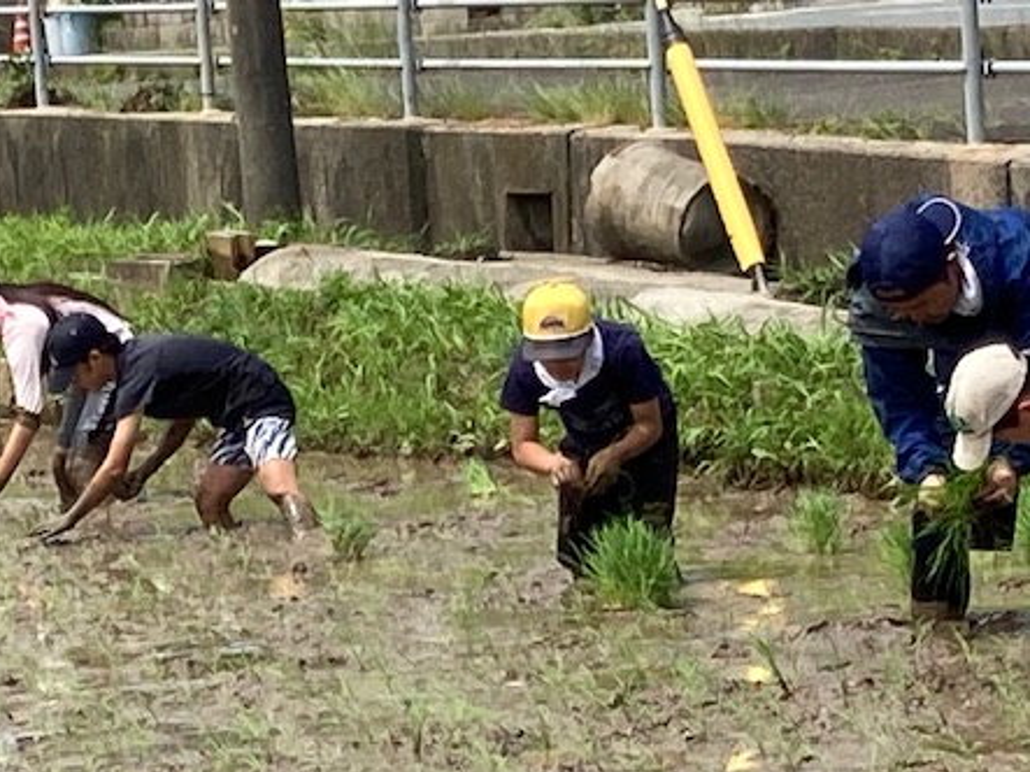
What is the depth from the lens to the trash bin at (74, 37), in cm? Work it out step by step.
Edge pixels: (45, 33), (97, 33)
Physical size across the line of sight ≈ 33.1 cm
Apparent size = 97 - 45 = 52 px
Focal length ≈ 3190 px
Depth = focal length * physical size / apparent size = 3190 * 33.1 / 52 = 2030.6 cm
